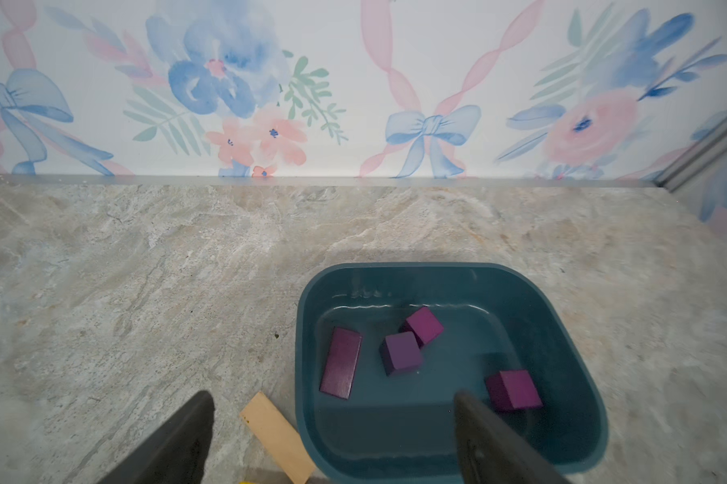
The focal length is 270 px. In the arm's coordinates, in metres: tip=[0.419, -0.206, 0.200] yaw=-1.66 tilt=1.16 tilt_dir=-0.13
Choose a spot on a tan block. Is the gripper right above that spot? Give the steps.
Tan block: pixel (278, 436)
Spot straight below the gripper: (317, 448)
Gap right in the image ≈ -0.033 m
Gap up in the image ≈ 0.007 m
Image right, in the arm's axes = (cos(yaw), sin(yaw)) = (cos(-1.66), sin(-1.66)) = (-0.089, -0.996)
Image up, in the arm's axes = (-sin(yaw), cos(yaw)) = (0.996, -0.089)
Move = gap right × image right + gap up × image up = -0.033 × (-0.089, -0.996) + 0.007 × (0.996, -0.089) = (0.010, 0.032) m
New position = tip + move = (0.419, -0.206) + (0.010, 0.032) = (0.429, -0.174) m
Distance to move = √(0.010² + 0.032²) = 0.034 m
Lined up (within 0.02 m)? 0.034 ≥ 0.02, so no
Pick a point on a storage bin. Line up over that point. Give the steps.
Storage bin: pixel (301, 335)
Spot straight below the gripper: (317, 448)
Gap right in the image ≈ -0.018 m
Gap up in the image ≈ 0.067 m
Image right, in the arm's axes = (cos(yaw), sin(yaw)) = (cos(-1.66), sin(-1.66)) = (-0.089, -0.996)
Image up, in the arm's axes = (-sin(yaw), cos(yaw)) = (0.996, -0.089)
Move = gap right × image right + gap up × image up = -0.018 × (-0.089, -0.996) + 0.067 × (0.996, -0.089) = (0.068, 0.012) m
New position = tip + move = (0.419, -0.206) + (0.068, 0.012) = (0.487, -0.194) m
Distance to move = √(0.068² + 0.012²) = 0.069 m
Lined up before moving (within 0.02 m)? 0.069 ≥ 0.02, so no
